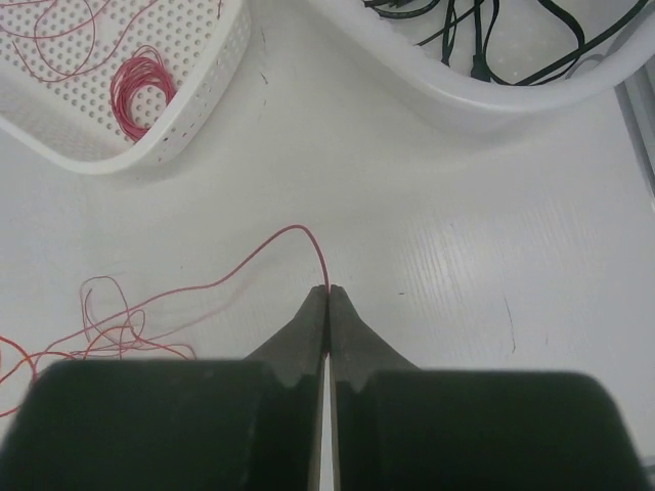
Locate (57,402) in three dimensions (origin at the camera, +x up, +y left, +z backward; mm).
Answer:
(-12, 22, -32)

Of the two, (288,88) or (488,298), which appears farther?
(288,88)

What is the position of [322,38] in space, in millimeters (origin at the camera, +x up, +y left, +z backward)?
(200, 5, -374)

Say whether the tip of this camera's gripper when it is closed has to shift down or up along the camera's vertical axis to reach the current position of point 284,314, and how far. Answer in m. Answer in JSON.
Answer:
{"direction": "down", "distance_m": 0.042}

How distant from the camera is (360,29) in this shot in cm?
22.2

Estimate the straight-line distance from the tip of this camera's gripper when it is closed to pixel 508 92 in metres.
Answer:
0.151

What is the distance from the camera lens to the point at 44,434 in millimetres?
31

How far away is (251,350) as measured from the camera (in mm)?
379

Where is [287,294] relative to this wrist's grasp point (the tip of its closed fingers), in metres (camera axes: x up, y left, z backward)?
(-0.023, 0.038, -0.226)

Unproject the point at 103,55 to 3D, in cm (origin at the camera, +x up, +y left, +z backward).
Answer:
(19.9, 23.0, -40.4)

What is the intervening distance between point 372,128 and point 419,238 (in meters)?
0.110

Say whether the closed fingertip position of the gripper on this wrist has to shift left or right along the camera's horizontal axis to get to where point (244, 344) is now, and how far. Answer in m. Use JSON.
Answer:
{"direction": "left", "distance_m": 0.079}

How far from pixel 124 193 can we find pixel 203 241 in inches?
3.88

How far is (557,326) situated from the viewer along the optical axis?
1.113ft

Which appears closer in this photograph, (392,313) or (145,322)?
(392,313)

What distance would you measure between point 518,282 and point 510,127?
136mm

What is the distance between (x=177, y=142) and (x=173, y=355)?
204 mm

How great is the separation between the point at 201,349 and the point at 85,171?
18.8 centimetres

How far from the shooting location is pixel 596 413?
0.104 feet

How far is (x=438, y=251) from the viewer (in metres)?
0.355

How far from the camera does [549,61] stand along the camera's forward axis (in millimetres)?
342

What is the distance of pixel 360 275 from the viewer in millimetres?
365

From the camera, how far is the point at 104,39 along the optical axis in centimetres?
40.4

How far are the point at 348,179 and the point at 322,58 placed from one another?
4.62 inches
